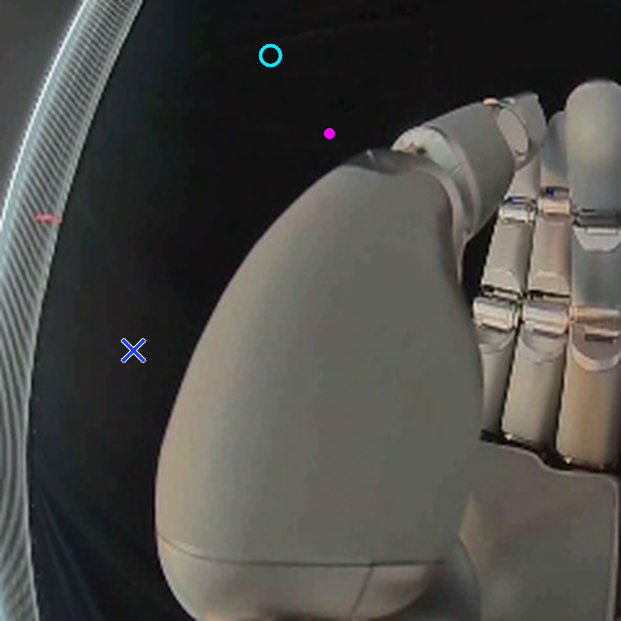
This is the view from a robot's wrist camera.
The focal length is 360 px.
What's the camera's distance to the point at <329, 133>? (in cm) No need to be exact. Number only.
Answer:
72
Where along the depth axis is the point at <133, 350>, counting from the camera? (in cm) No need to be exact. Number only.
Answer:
112
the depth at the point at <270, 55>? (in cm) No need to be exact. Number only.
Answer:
87
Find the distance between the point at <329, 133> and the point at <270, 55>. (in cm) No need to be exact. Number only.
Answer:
33
